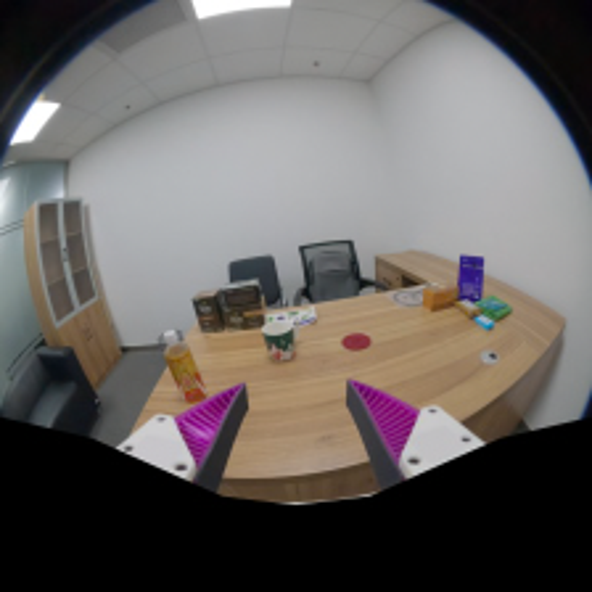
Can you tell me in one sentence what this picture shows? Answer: A gripper with two purple-lined fingers faces a wooden office desk holding a bottle, a cup and several packages, with chairs behind it and a cabinet to the left.
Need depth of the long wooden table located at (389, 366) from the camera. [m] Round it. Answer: The long wooden table located at (389, 366) sits about 0.5 metres away.
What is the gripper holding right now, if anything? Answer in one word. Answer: Nothing
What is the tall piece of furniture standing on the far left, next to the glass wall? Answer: A wooden cabinet with paneled doors
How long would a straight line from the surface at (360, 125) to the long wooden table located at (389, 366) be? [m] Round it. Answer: Around 2.1 metres.
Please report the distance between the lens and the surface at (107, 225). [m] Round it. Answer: 1.6 metres or so.
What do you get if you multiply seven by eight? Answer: Seven multiplied by eight is fifty-six.
